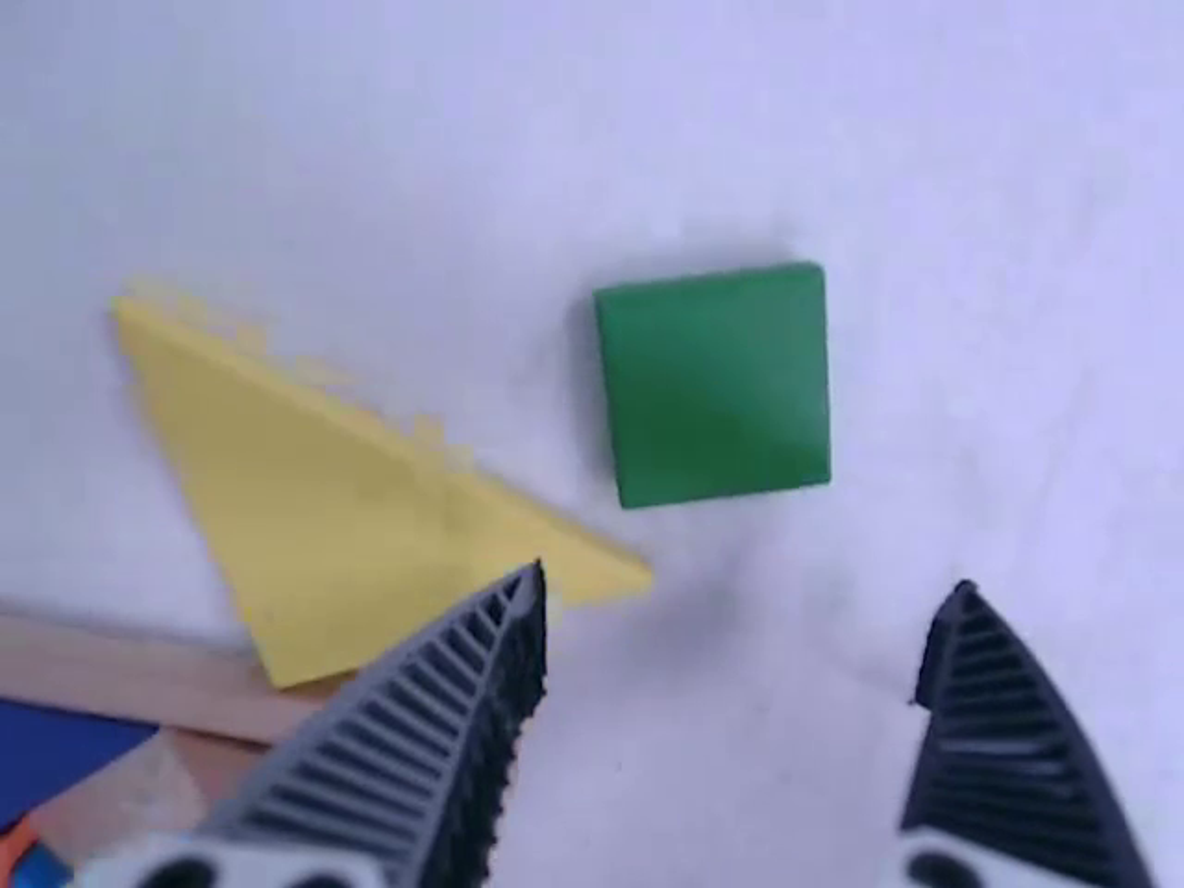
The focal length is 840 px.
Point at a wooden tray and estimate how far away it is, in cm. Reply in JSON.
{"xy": [111, 676], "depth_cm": 14.0}
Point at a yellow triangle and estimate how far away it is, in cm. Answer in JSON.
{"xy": [354, 509], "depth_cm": 13.9}
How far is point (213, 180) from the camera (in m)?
0.127
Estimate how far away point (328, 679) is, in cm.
14.9
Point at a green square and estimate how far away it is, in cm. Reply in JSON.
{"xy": [713, 383], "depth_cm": 13.1}
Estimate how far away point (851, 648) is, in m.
0.155
